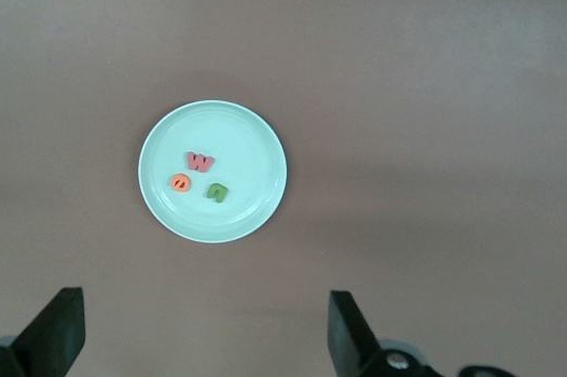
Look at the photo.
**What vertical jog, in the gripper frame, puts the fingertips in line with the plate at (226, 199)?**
Down by 6.3 cm

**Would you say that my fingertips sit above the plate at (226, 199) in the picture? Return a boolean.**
False

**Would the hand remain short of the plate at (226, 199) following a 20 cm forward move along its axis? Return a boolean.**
True

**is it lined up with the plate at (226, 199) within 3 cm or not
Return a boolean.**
False

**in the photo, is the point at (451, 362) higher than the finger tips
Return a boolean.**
False

